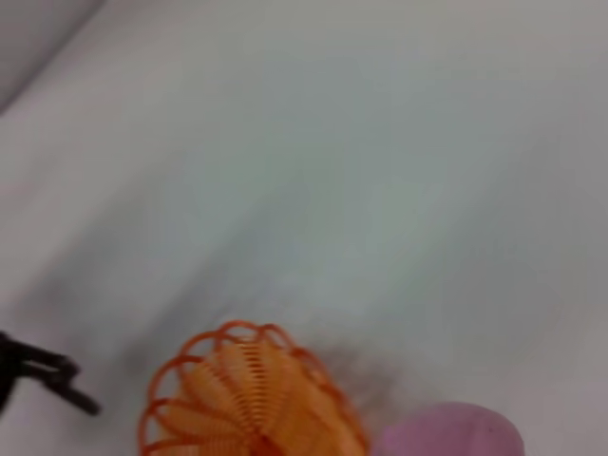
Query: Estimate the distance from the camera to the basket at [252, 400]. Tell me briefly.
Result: It's roughly 344 mm from the lens.
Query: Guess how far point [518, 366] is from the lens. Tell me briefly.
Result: Around 295 mm.
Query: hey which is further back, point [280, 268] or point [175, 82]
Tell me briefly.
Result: It would be point [175, 82].
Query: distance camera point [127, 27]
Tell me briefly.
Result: Somewhere near 669 mm.
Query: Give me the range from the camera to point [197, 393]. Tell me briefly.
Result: 347 mm.
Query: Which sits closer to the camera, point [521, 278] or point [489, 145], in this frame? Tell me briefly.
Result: That would be point [521, 278].
